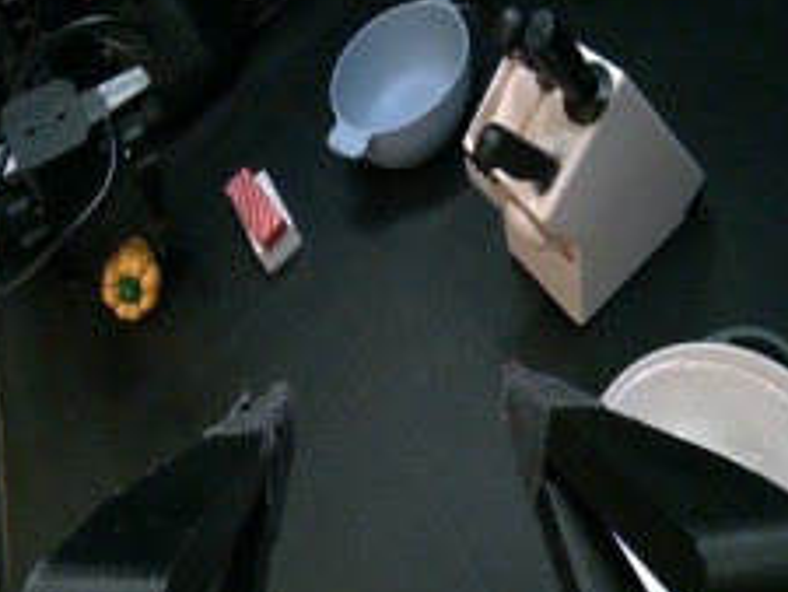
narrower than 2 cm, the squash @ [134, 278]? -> No.
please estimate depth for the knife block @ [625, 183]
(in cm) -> Somewhere near 30.5 cm.
